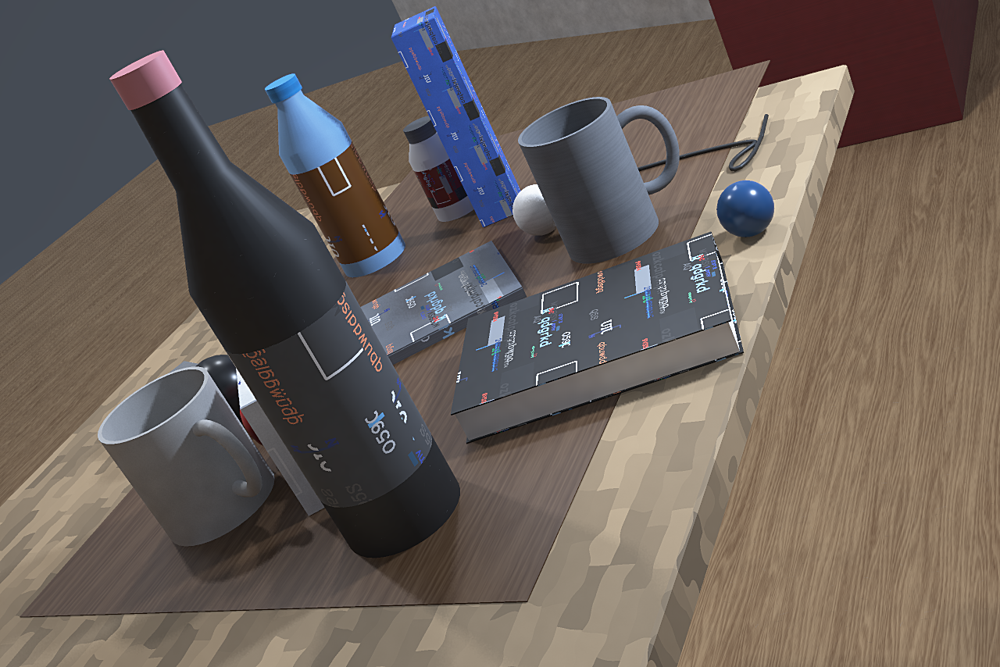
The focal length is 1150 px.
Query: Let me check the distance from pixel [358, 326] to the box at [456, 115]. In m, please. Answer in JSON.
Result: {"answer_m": 0.41}
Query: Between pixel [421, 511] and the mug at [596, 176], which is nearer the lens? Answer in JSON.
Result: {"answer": "pixel [421, 511]"}
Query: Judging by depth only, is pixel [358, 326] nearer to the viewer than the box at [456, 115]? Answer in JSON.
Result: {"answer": true}
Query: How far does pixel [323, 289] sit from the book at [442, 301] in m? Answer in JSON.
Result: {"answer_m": 0.31}
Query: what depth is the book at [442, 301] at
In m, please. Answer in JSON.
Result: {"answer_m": 0.92}
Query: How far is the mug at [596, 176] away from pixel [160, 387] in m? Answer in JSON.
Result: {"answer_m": 0.35}
